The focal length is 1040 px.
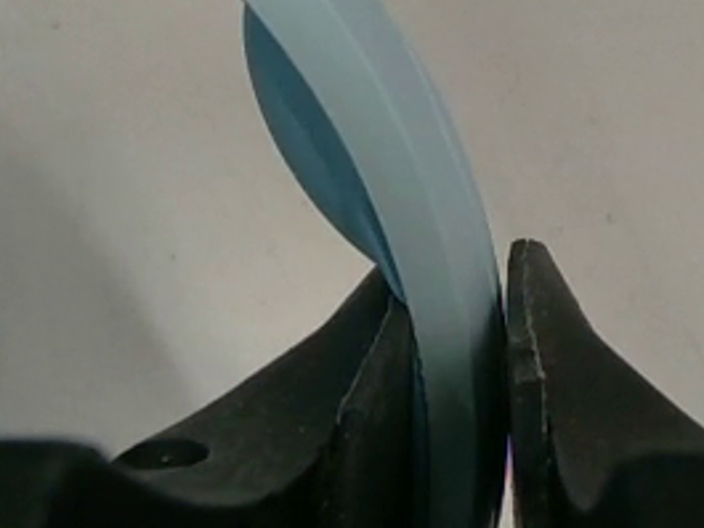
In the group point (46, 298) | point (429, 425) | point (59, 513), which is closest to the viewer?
point (59, 513)

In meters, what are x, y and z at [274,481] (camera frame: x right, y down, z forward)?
(-0.005, 0.014, 0.070)

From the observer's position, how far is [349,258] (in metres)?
0.388

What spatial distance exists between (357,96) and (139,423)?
28.3 cm

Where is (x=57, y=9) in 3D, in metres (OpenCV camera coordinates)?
(-0.107, -0.094, 0.395)

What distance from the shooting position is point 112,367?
0.377 m

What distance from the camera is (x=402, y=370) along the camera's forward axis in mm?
109

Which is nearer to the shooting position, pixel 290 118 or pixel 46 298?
pixel 290 118

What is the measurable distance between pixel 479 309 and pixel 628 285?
0.290 meters

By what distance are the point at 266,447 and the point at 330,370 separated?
1.9 cm

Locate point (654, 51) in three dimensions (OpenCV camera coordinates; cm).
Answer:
(12.4, -8.7, 40.9)

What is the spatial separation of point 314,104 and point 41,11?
0.311 m

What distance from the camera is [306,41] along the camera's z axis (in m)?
0.109

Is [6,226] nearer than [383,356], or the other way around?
[383,356]

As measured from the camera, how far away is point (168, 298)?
382 millimetres

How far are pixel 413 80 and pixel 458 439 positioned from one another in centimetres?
4.0

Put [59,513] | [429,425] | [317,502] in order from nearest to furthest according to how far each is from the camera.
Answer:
[59,513]
[317,502]
[429,425]

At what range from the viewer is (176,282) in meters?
0.383

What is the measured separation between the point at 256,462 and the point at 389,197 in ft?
0.142

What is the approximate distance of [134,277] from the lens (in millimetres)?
382

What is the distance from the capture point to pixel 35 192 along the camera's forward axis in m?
0.384

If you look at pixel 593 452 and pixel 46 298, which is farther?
pixel 46 298

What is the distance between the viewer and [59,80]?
1.283ft
